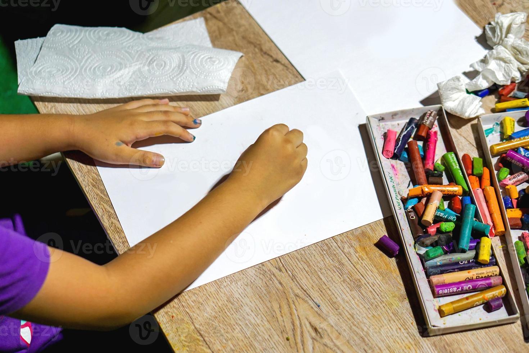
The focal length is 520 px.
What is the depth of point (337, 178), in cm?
61.9
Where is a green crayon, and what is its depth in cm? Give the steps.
Location: (466, 227)
Endpoints: (462, 252), (470, 204)
Apparent size = √((470 - 462)² + (252 - 204)²) = 49 px
Real size ≈ 5.2 cm
Depth = focal length · real size / apparent size = 520 · 5.2 / 49 = 55.2 cm
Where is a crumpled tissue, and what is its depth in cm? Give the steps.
Location: (123, 63)
Endpoints: (17, 63), (237, 59)
Apparent size = √((237 - 17)² + (63 - 59)²) = 220 px
Real size ≈ 28.9 cm
Depth = focal length · real size / apparent size = 520 · 28.9 / 220 = 68.3 cm
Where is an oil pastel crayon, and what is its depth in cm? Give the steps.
Location: (471, 300)
Endpoints: (439, 312), (506, 289)
Apparent size = √((506 - 439)² + (312 - 289)²) = 71 px
Real size ≈ 7.2 cm
Depth = focal length · real size / apparent size = 520 · 7.2 / 71 = 52.7 cm
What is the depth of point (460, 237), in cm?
55.0
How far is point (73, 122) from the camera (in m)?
0.627
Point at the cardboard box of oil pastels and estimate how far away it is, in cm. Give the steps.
Location: (419, 237)
Endpoints: (398, 111), (478, 327)
Apparent size = √((478 - 398)² + (327 - 111)²) = 230 px
Real size ≈ 24.4 cm
Depth = focal length · real size / apparent size = 520 · 24.4 / 230 = 55.2 cm
